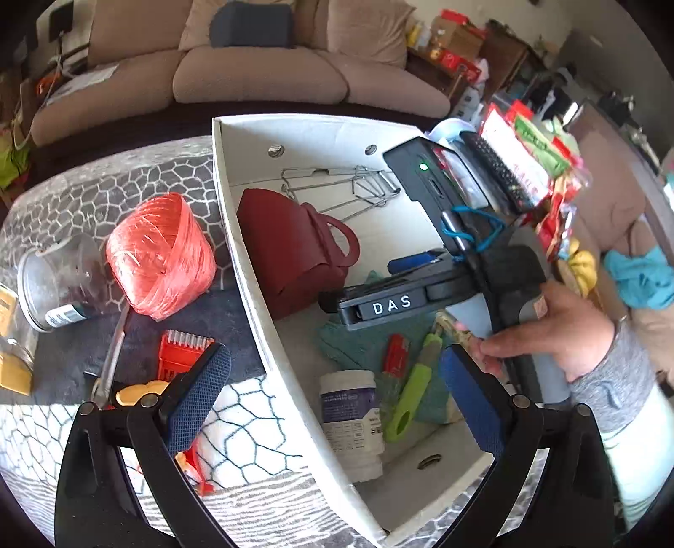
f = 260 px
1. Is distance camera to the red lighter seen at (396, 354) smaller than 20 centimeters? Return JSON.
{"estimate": false}
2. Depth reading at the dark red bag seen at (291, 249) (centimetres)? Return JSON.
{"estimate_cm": 20.1}
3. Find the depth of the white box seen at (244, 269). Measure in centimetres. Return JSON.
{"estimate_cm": 14.7}
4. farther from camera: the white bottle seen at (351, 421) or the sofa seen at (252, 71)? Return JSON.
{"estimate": "sofa"}
